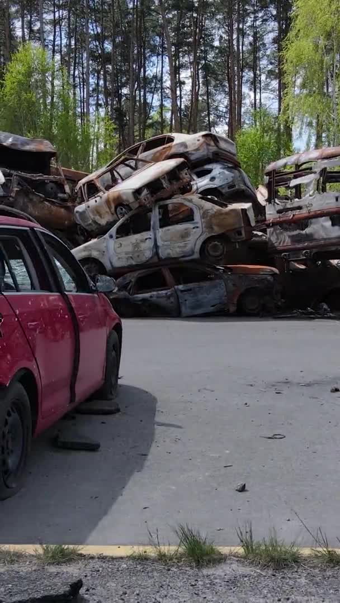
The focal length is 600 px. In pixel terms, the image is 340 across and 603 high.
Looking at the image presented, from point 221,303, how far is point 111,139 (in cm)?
2635

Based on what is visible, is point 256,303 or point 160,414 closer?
point 160,414

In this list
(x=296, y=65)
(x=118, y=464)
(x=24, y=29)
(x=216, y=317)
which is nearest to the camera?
(x=118, y=464)

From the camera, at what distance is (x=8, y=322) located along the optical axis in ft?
11.5

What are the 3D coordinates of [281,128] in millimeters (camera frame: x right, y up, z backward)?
(7330, 11371, -39594)

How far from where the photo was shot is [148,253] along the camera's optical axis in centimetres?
1352

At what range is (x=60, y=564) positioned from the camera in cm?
282

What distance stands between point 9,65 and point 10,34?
1236 cm

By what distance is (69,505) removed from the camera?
11.8 ft

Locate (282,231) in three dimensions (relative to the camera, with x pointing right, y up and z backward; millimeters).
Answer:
(2454, 1524, -13188)

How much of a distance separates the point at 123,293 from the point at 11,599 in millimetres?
11252

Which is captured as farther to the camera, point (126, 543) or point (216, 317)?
point (216, 317)

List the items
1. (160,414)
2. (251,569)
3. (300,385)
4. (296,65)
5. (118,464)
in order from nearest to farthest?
(251,569), (118,464), (160,414), (300,385), (296,65)

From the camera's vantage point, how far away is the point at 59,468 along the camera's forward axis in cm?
423

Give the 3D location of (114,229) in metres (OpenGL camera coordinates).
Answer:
(-1.29, 1.67, -13.94)

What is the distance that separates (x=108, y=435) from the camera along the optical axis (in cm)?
495

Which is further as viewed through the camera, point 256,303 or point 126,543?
point 256,303

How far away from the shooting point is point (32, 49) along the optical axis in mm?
32844

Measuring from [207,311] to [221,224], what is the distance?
74.8 inches

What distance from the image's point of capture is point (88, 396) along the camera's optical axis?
17.4 feet

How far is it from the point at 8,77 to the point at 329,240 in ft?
86.0

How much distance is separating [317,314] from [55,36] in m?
41.0

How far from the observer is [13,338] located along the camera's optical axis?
3553 mm
